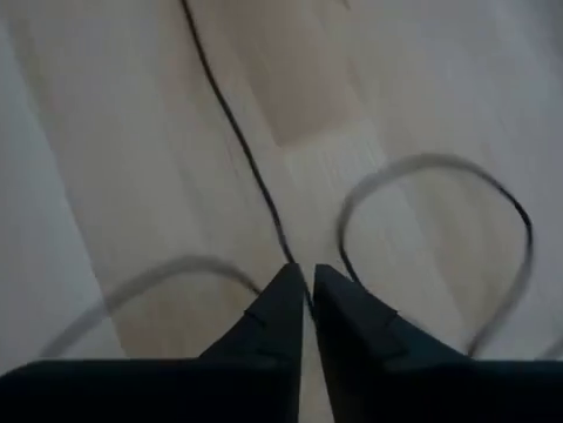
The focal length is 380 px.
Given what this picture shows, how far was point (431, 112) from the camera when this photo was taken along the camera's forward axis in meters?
0.17

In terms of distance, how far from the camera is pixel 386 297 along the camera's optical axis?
0.507ft

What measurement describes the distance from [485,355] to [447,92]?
114 millimetres

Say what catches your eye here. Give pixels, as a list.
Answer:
- cable (246, 153)

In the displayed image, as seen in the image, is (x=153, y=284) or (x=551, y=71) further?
(x=551, y=71)

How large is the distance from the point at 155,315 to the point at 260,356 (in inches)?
3.82

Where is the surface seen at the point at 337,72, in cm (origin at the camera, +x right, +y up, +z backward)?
(2.4, 6.1, -16.8)

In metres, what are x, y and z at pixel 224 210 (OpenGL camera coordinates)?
(-0.023, 0.000, -0.152)

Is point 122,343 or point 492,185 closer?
point 122,343

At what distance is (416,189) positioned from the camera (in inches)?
6.46

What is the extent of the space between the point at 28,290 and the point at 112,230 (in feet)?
0.12

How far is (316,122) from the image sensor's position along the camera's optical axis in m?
0.16

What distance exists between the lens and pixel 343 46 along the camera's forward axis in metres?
0.17

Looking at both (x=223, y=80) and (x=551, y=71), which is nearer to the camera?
(x=223, y=80)

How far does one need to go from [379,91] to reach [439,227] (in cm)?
6.4

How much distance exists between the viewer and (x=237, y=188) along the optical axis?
0.15 metres

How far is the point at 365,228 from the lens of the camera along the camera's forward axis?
15.8cm

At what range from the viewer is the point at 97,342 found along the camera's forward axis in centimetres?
13.8
